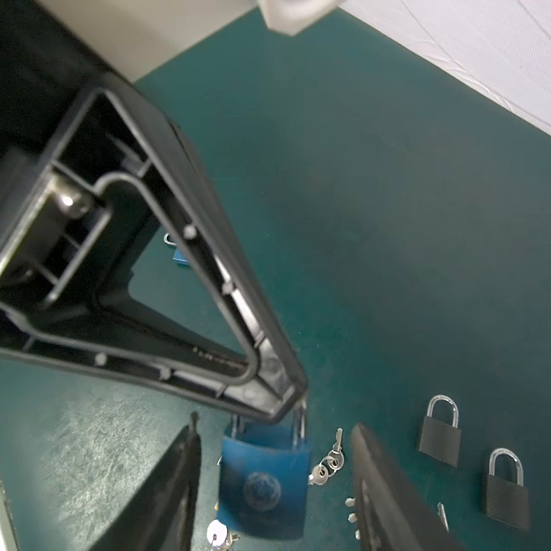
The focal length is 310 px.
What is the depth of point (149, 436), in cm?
28.2
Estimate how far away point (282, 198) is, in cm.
39.3
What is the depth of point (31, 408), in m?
0.295
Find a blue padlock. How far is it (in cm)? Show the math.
Pixel: (266, 482)
Edge pixels: (221, 466), (309, 472)
Span in pixels = √((309 − 221)² + (472 − 466)²) = 88 px
Actual span ≈ 2.3 cm
Depth = focal length × actual span / span in pixels = 310 × 2.3 / 88 = 8.1 cm
